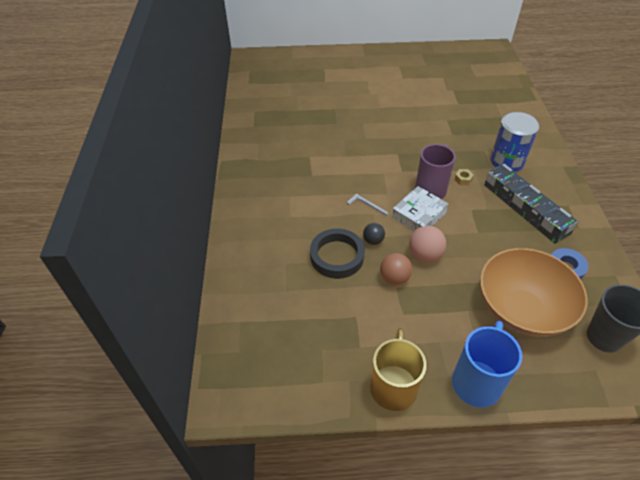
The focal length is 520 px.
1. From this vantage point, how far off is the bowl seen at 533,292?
91.7 centimetres
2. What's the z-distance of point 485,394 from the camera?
75.3 centimetres
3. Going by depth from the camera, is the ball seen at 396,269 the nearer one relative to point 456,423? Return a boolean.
false
